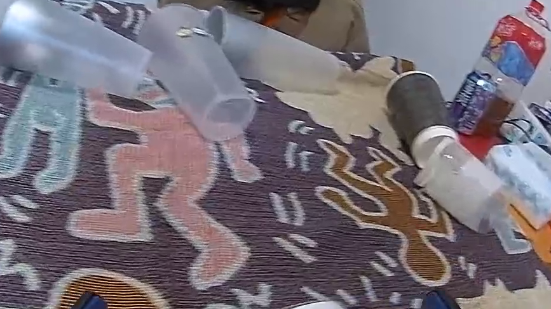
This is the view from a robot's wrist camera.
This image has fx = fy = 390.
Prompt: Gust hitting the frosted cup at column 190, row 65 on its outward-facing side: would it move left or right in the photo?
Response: right

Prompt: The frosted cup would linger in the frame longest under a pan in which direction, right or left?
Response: left

